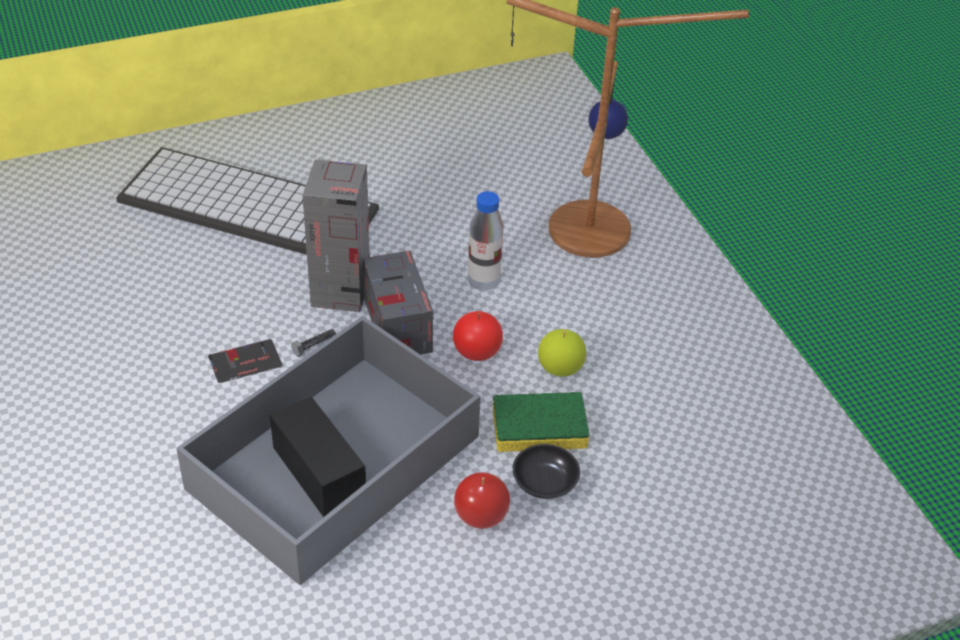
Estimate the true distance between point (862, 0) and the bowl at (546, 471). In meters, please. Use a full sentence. The estimated distance from the bowl at (546, 471) to point (862, 0) is 2.65 meters.
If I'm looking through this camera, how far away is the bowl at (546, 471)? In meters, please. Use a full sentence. The bowl at (546, 471) has a depth from the camera of 1.64 meters.
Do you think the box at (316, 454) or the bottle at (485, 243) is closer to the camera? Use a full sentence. Between the box at (316, 454) and the bottle at (485, 243), the one closer to the camera is the box.
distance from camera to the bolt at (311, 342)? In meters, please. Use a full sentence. Along the camera's viewing axis, the bolt at (311, 342) is 1.77 meters out.
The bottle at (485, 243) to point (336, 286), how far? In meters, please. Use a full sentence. As the crow flies, the bottle at (485, 243) to point (336, 286) is 0.21 meters.
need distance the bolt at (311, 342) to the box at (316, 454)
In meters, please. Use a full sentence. From the bolt at (311, 342) to the box at (316, 454) it is 0.24 meters.
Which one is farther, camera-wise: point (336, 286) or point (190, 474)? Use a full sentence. Seen from the camera, of point (336, 286) and point (190, 474) the further one is point (336, 286).
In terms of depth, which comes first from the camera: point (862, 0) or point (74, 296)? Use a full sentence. Of point (862, 0) and point (74, 296), the camera is closer to point (74, 296).
